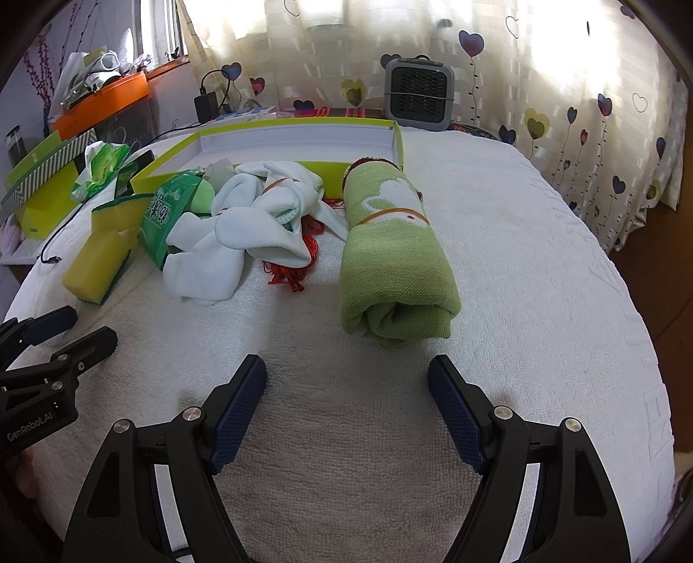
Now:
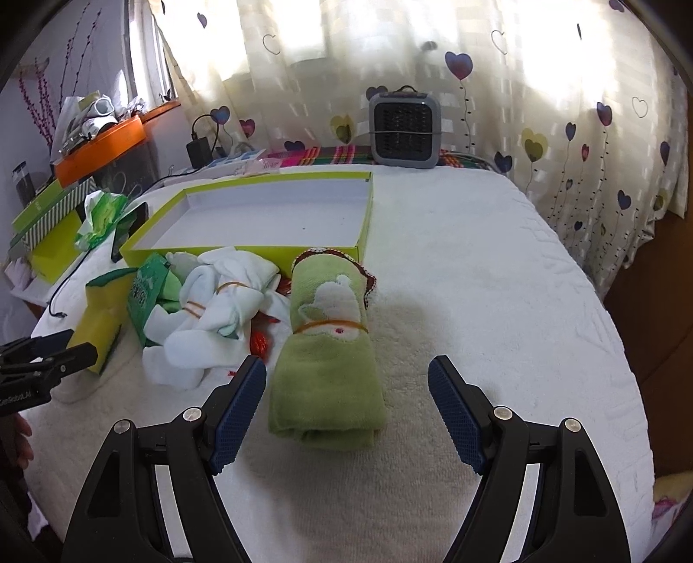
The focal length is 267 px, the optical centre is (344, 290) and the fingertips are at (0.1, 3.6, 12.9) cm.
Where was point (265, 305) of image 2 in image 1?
[314, 209]
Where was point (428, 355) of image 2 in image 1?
[474, 266]
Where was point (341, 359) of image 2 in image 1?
[418, 239]
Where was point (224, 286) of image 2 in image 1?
[276, 183]
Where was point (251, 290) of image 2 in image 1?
[308, 186]
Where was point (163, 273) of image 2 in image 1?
[195, 182]
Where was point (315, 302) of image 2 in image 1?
[382, 195]
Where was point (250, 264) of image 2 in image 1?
[299, 169]
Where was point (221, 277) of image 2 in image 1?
[268, 179]
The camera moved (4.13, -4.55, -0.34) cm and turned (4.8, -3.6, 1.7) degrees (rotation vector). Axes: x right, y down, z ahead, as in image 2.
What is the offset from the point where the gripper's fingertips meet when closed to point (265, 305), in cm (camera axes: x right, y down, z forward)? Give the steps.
In image 1: (314, 209)
Lens distortion: small
Without the rotation = (314, 209) rotated by (-4.8, 3.6, -1.7) degrees = (329, 234)
Shift in y = 234 - 305 = -71 px
Pixels from centre = 234 - 290 = -56 px
Depth = (focal length * move down - pixels from centre * move ahead) / shift = (267 * (-4.55) - (-56) * (-0.34)) / (-71) = (-1214.85 - 19.04) / (-71) = -1233.89 / (-71) = 17.4 cm
Right of the camera ~ -5.3 cm
Down from the camera ~ 1.0 cm
Offset = (right, down, depth) - fingertips = (-5.3, 1.0, 17.4) - (0.1, 3.6, 12.9) = (-5.4, -2.6, 4.5) cm
Between the fingers? no
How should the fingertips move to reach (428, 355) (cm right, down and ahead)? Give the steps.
In image 1: (474, 266)
Lens distortion: too large to triangulate
Depth ~ 15.7 cm
Right of the camera ~ 5.2 cm
Down from the camera ~ 4.0 cm
Offset = (right, down, depth) - fingertips = (5.2, 4.0, 15.7) - (0.1, 3.6, 12.9) = (5.1, 0.4, 2.8) cm
Between the fingers? no
